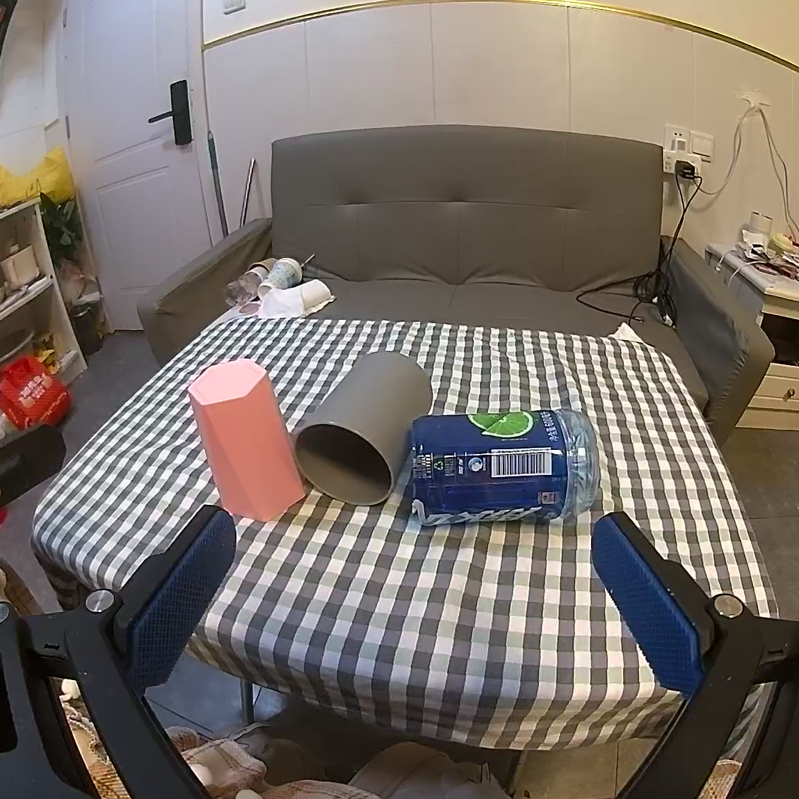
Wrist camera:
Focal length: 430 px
**Question:** If the photo were rotated 180 degrees, which side of the blue bottle at pixel 521,464 would the grey cup be on, left or right?
**Answer:** right

**Question:** Pick the item nearer the photo's left edge: the grey cup or the blue bottle at pixel 521,464?
**Answer:** the grey cup

